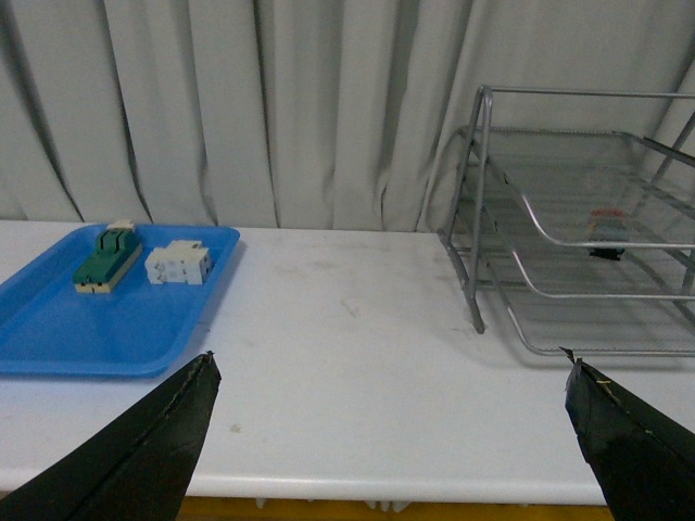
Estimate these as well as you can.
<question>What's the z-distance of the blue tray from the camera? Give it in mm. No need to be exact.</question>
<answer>Estimated at 531 mm.</answer>
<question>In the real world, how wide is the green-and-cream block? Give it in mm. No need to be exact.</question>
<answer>Just about 53 mm.</answer>
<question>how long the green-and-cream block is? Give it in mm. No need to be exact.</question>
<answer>Best guess, 114 mm.</answer>
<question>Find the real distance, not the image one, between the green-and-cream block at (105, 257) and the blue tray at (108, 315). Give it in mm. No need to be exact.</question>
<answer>It's about 93 mm.</answer>
